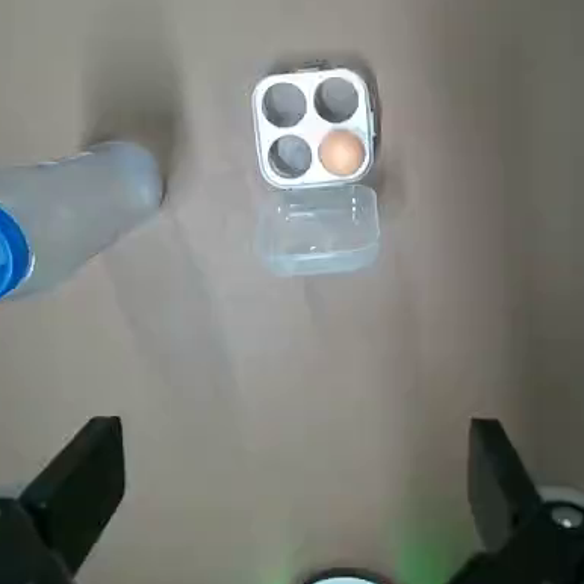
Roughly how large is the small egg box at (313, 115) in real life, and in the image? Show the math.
Actual size ≈ 10.4 cm
Edge pixels: (309, 69), (320, 187)
Size in pixels = √((320 - 309)² + (187 - 69)²) = 119 px
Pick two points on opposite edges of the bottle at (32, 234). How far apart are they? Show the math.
Actual size ≈ 8.7 cm
Edge pixels: (15, 167), (46, 288)
Size in pixels = √((46 - 15)² + (288 - 167)²) = 125 px
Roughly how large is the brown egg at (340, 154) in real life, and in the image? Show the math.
Actual size ≈ 3.9 cm
Edge pixels: (326, 169), (358, 136)
Size in pixels = √((358 - 326)² + (169 - 136)²) = 46 px
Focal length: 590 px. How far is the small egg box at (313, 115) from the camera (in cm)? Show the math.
Distance = focal length · actual size / size in pixels = 590 · 10.4 / 119 = 51.6 cm
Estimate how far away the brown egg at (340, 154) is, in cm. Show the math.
Distance = focal length · actual size / size in pixels = 590 · 3.9 / 46 = 50.0 cm
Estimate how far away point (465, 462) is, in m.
0.64
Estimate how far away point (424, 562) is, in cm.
67.7
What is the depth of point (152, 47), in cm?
54.2
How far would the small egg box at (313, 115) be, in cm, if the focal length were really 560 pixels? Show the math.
Distance = focal length · actual size / size in pixels = 560 · 10.4 / 119 = 48.9 cm
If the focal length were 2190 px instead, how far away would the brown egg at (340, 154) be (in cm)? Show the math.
Distance = focal length · actual size / size in pixels = 2190 · 3.9 / 46 = 185.7 cm
